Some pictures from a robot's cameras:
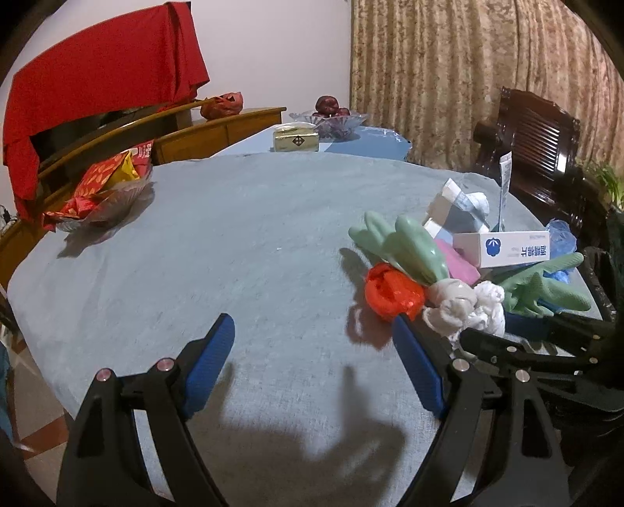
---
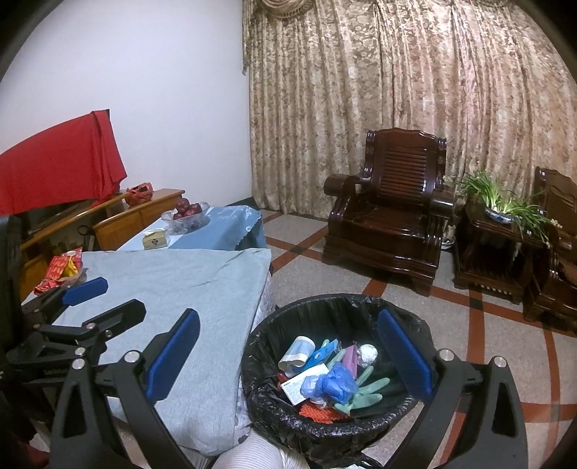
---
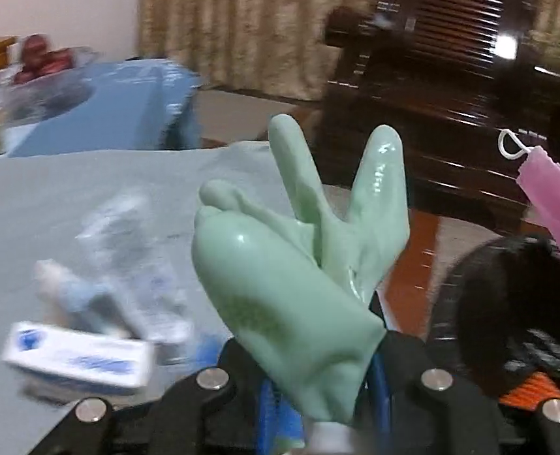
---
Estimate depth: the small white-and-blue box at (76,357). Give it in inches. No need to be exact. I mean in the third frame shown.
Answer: 8 inches
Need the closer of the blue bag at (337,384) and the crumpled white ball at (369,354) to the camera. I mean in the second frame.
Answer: the blue bag
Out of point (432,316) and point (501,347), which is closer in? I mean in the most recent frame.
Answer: point (432,316)
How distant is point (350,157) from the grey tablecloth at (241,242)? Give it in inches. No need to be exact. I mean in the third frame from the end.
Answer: 15 inches
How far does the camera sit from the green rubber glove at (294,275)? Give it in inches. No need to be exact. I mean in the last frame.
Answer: 3 inches
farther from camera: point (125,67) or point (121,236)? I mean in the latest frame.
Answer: point (125,67)
